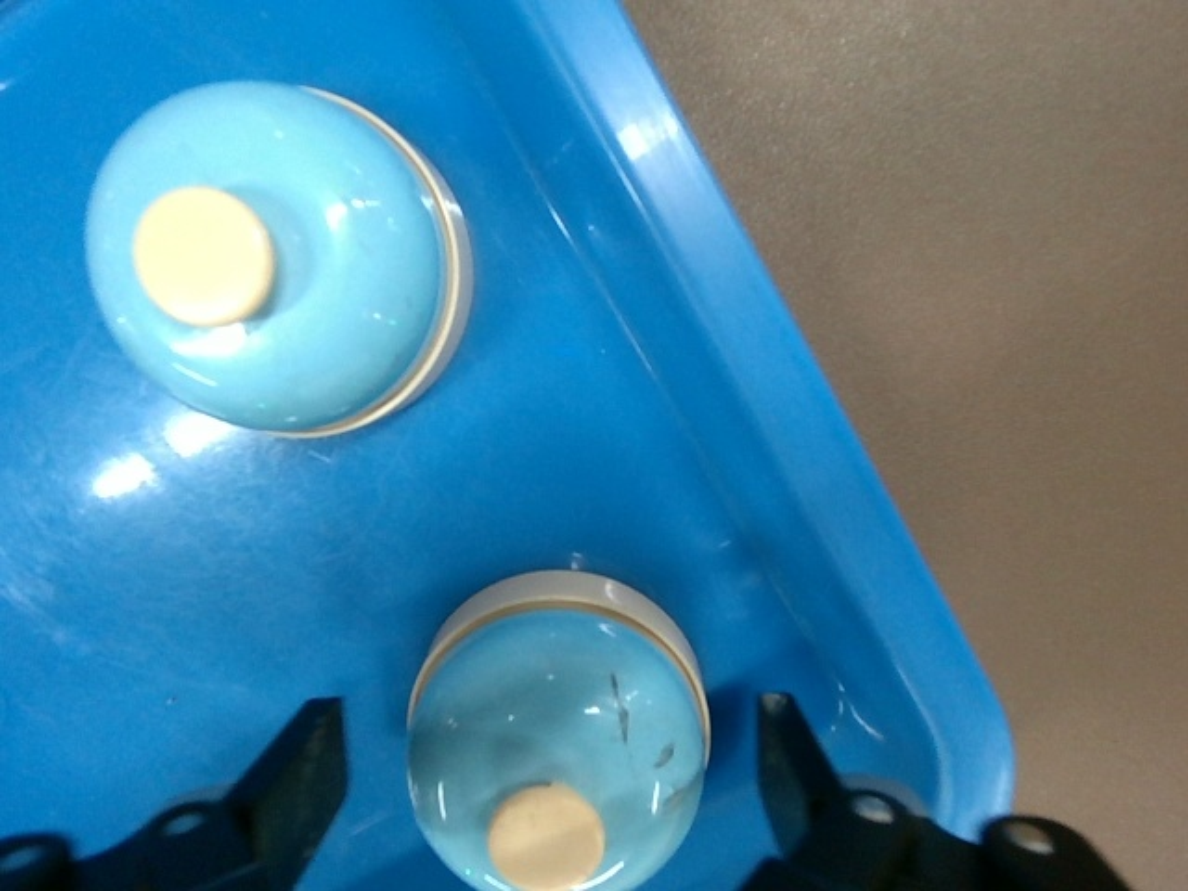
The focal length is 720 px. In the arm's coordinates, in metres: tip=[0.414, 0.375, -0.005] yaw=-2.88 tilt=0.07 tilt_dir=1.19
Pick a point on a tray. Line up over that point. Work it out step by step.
Tray: at (633, 422)
Going straight down, the gripper lands at: (550, 709)
Gap right in the picture ~ 0.019 m
Gap up in the picture ~ 0.066 m
Picture right, in the arm's axes = (cos(yaw), sin(yaw)) = (cos(-2.88), sin(-2.88)) = (-0.966, -0.259)
Picture up, in the arm's axes = (-sin(yaw), cos(yaw)) = (0.259, -0.966)
Move = gap right * picture right + gap up * picture up = 0.019 * (-0.966, -0.259) + 0.066 * (0.259, -0.966) = (-0.001, -0.069) m
Goal = tip + move = (0.414, 0.375) + (-0.001, -0.069) = (0.413, 0.306) m
Length of the move = sqrt((-0.001)**2 + (-0.069)**2) = 0.069 m
Lined up already (within 0.02 m)? 0.069 >= 0.02, so no
